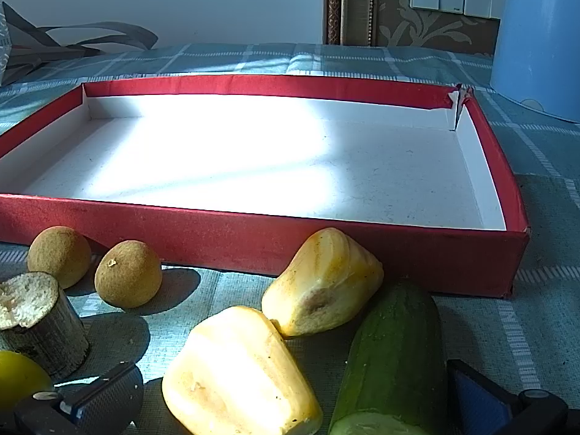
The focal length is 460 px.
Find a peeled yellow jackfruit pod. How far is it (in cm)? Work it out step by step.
Pixel: (241, 402)
Edges: (183, 426), (293, 357)
Apparent size = sqrt((293 - 183)^2 + (426 - 357)^2) = 130 px
True size: about 3.9 cm
Distance = focal length * true size / apparent size = 460 * 3.9 / 130 = 13.8 cm
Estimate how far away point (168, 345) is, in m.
0.17
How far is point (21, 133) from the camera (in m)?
0.28
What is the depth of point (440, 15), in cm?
61.8
